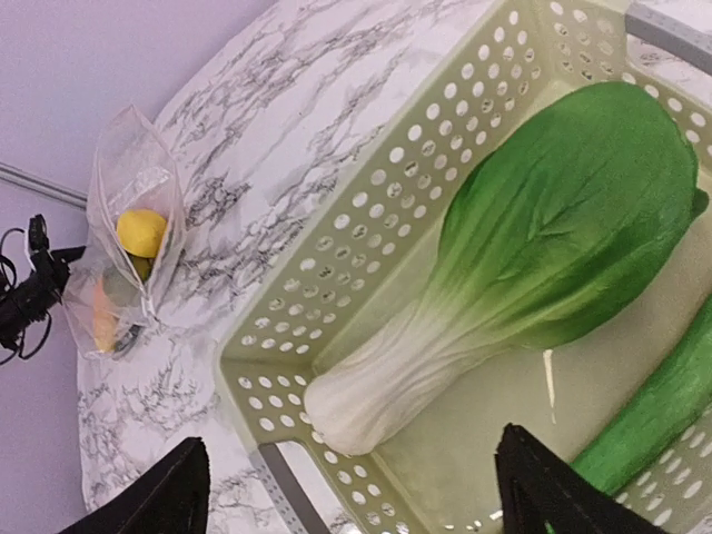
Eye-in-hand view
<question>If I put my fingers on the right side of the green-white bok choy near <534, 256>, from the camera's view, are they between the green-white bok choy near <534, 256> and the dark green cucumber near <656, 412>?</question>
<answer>yes</answer>
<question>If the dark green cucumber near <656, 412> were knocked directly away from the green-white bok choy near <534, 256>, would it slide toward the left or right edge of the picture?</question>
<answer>right</answer>
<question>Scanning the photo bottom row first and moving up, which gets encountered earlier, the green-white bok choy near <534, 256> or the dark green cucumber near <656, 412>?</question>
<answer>the dark green cucumber</answer>
